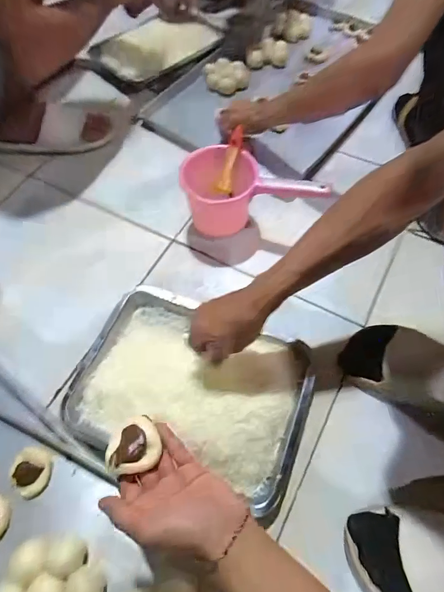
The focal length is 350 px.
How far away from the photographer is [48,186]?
30.54 inches

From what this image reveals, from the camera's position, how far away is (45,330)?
25.86 inches

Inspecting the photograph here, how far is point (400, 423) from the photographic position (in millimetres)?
517

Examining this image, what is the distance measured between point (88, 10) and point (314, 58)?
1.929 feet

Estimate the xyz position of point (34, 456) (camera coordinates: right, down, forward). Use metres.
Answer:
(-0.248, 0.213, 0.462)

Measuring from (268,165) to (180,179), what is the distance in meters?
0.244

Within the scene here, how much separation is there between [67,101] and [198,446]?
0.928 metres

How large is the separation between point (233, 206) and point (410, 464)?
481mm

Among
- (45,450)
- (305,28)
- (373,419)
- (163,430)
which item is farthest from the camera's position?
(305,28)

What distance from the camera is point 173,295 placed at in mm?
598

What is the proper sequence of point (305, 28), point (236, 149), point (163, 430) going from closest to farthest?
point (163, 430) → point (236, 149) → point (305, 28)

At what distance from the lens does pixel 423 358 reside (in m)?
0.514

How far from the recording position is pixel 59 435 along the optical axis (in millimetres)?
492

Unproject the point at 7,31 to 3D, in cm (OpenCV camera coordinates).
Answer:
(-49.7, -61.2, 80.7)

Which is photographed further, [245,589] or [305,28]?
[305,28]

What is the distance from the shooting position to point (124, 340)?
59.3cm

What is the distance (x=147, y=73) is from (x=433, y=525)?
1.232 metres

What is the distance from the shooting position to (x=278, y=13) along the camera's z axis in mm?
1086

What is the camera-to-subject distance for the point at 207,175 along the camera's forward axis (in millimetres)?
650

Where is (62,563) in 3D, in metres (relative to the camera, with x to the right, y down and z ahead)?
(-0.183, 0.306, 0.399)

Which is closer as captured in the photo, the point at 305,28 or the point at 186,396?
the point at 186,396

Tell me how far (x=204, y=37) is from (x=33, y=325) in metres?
0.970

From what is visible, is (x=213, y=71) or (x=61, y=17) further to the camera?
(x=213, y=71)
